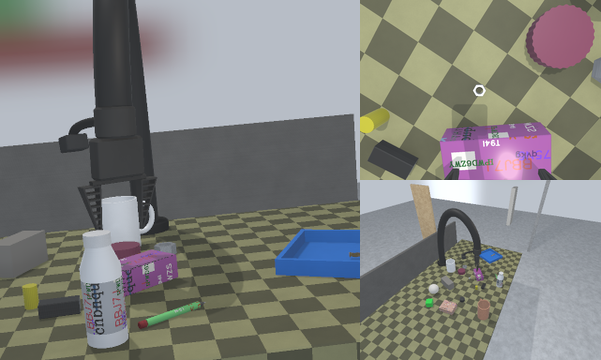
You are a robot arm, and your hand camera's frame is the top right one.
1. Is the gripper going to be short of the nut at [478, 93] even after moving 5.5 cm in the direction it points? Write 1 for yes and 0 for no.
1
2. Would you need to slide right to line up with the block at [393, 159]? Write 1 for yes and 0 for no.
0
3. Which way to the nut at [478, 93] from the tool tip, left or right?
Confirmed: left.
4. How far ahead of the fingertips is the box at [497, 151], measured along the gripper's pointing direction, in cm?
Still 3.9 cm.
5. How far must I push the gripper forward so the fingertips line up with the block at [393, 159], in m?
0.058 m from the fingertips.
